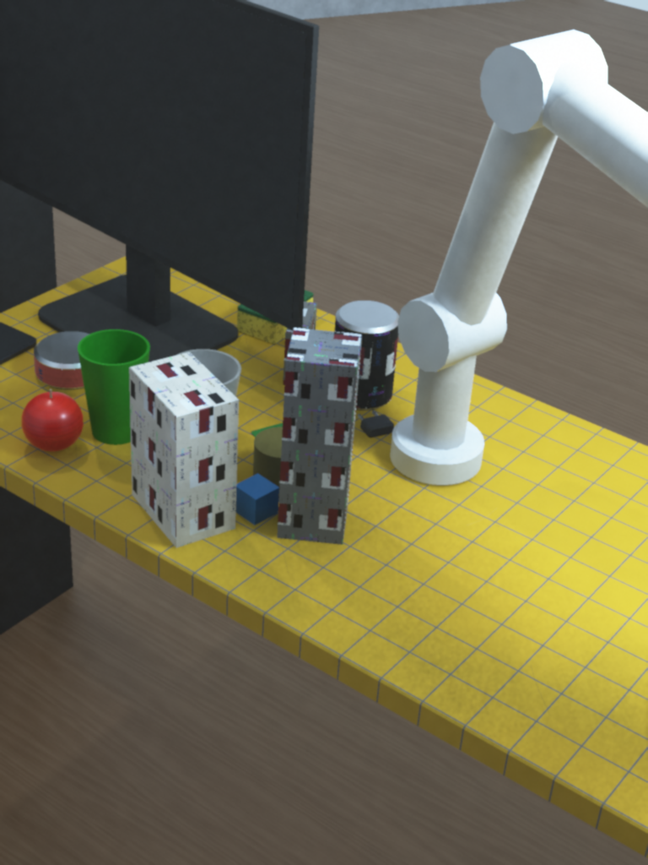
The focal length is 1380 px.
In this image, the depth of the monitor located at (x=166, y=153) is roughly 5.2 ft.
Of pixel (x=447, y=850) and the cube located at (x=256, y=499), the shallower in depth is the cube located at (x=256, y=499).
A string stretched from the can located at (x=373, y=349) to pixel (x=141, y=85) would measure 1.3 ft.
